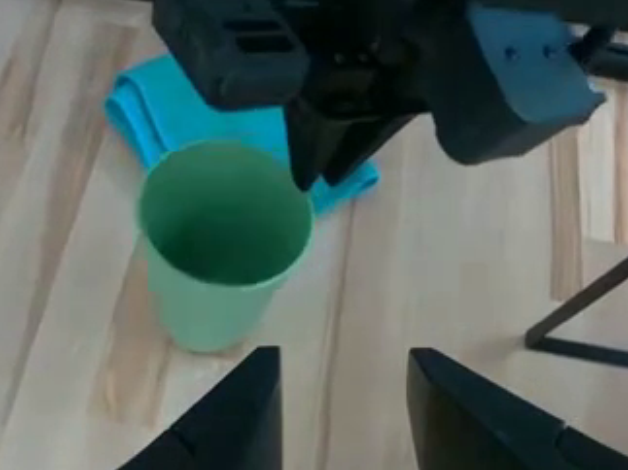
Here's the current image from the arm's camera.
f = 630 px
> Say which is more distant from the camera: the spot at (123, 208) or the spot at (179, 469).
The spot at (123, 208).
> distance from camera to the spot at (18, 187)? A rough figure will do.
44 centimeters.
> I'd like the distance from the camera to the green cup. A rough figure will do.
39 centimeters.
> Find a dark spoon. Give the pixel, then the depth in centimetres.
I can't tell, because I don't see any dark spoon.
